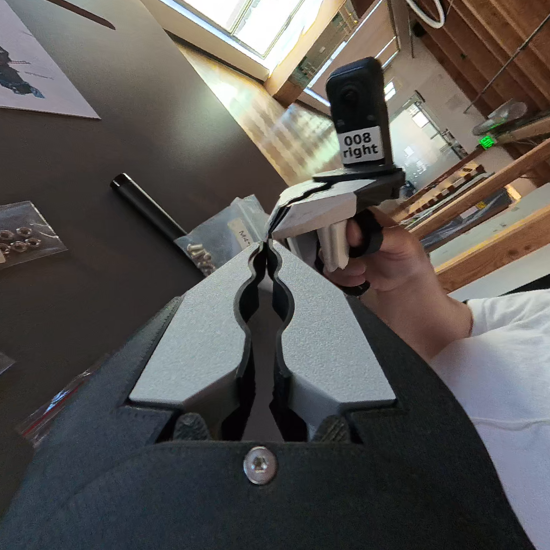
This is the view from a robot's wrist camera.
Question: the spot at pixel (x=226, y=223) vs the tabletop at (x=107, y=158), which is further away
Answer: The tabletop at (x=107, y=158)

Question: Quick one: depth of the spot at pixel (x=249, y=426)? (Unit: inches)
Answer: 8.0 inches

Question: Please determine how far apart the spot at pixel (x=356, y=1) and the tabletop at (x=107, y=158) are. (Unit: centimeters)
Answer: 684.5 centimeters

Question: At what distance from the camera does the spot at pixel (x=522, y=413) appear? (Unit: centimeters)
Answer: 20.7 centimeters

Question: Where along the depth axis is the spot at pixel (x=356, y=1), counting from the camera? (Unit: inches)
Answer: 193.5 inches

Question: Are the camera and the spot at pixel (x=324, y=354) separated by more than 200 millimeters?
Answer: No

